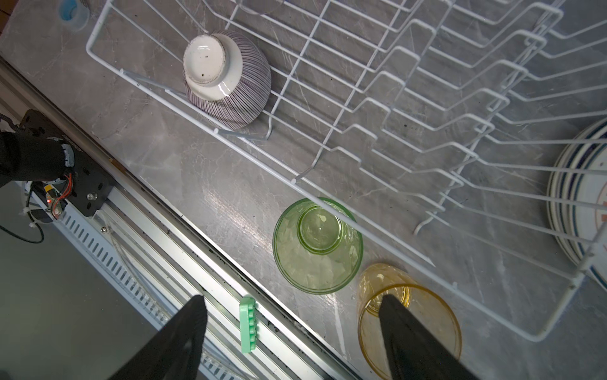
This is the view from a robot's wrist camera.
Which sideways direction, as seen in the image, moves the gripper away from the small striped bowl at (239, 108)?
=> Right
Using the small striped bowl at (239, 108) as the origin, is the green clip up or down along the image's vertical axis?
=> Down
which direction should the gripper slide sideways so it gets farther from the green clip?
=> Right
